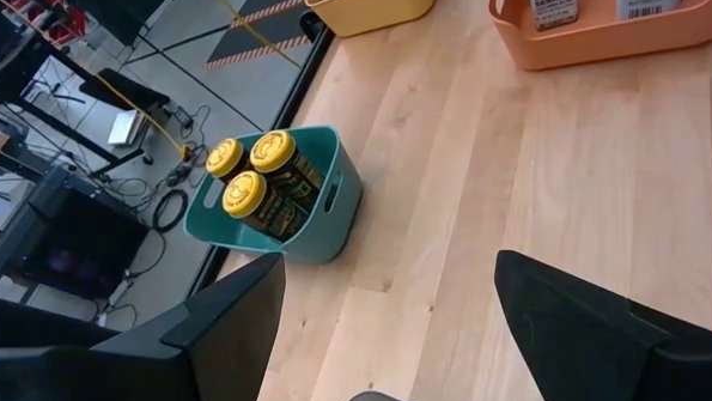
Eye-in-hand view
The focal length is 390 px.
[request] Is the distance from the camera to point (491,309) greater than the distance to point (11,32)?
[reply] no
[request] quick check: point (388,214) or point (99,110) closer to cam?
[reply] point (388,214)
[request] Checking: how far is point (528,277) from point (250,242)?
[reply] 45.1 centimeters
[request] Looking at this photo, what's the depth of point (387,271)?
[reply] 38.5 centimeters
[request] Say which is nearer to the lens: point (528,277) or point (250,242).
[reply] point (528,277)
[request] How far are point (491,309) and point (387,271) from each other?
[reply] 10.6 centimeters
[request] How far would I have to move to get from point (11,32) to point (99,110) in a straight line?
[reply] 123.2 centimeters
